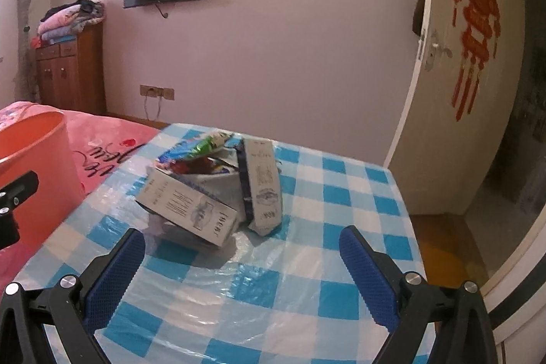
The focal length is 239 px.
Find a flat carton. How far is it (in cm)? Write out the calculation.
Position in the image: (192, 209)
Opposite edges: (177, 226), (198, 190)
Size in pixels = sqrt((198 - 177)^2 + (226 - 190)^2) = 42 px
Actual size: about 5.5 cm
Distance = focal length * actual size / size in pixels = 239 * 5.5 / 42 = 31.3 cm
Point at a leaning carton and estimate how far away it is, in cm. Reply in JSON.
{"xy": [260, 193], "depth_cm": 34.4}
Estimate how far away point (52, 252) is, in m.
0.251
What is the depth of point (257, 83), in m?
1.517
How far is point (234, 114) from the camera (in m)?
1.680
